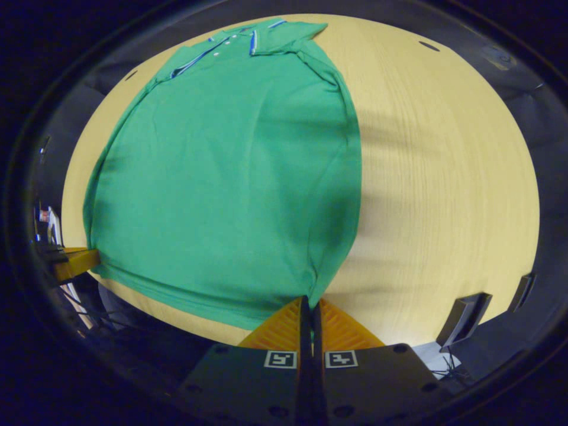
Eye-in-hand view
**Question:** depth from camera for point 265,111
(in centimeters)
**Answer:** 14.9 centimeters

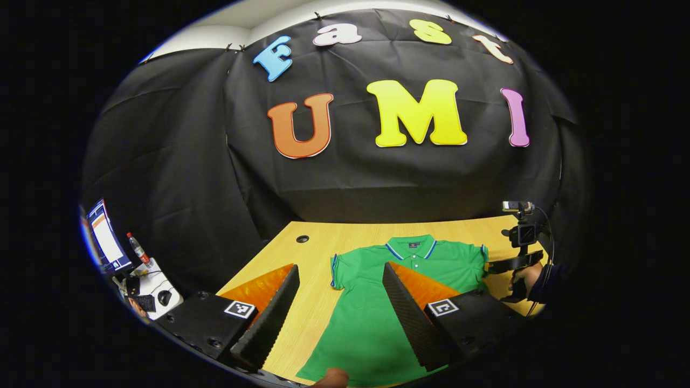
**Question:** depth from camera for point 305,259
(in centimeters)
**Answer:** 56.4 centimeters

